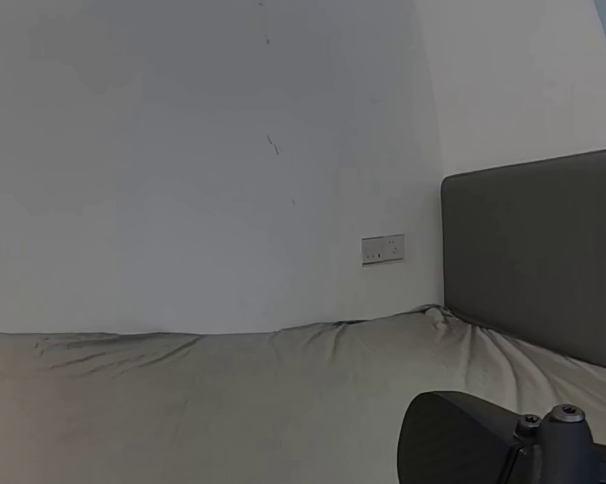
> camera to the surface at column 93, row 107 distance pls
118.8 cm
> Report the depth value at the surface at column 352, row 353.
116.1 cm
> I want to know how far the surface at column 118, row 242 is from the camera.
124.8 cm
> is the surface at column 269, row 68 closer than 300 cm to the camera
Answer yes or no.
yes
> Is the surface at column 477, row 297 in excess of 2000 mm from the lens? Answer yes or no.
no
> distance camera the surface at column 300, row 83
137.6 cm
